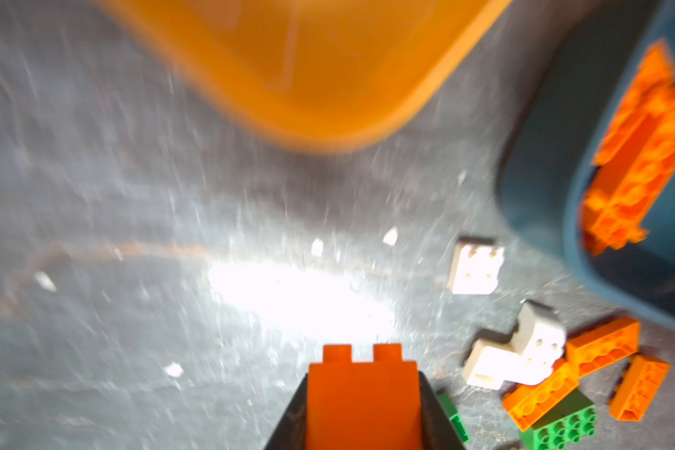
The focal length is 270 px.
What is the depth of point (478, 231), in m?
0.189
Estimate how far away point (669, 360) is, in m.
0.278
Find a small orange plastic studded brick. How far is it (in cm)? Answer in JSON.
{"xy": [643, 377], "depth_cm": 25.4}
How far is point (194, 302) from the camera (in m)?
0.160
